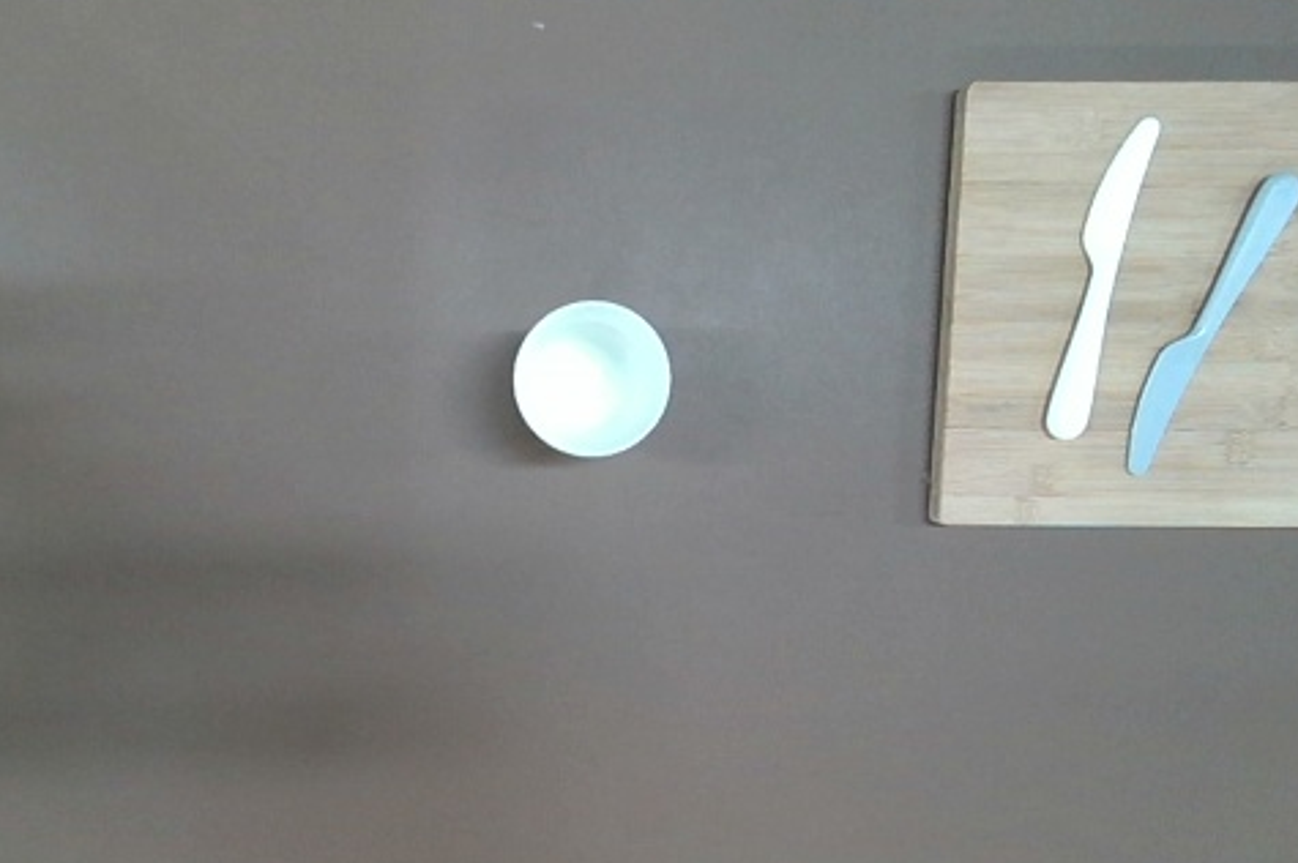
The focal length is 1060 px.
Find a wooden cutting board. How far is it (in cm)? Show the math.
Pixel: (1272, 446)
Edge pixels: (1153, 86), (1153, 522)
Apparent size = 522 − 86 = 436 px
True size ≈ 23.6 cm
Depth = focal length × true size / apparent size = 1060 × 23.6 / 436 = 57.4 cm
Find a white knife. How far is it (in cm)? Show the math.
Pixel: (1119, 189)
Edge pixels: (1057, 438), (1134, 125)
Apparent size = √((1134 − 1057)² + (438 − 125)²) = 322 px
True size ≈ 17.0 cm
Depth = focal length × true size / apparent size = 1060 × 17.0 / 322 = 56.0 cm
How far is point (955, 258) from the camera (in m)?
0.576
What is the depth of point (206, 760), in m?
0.634
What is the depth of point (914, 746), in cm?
63.1
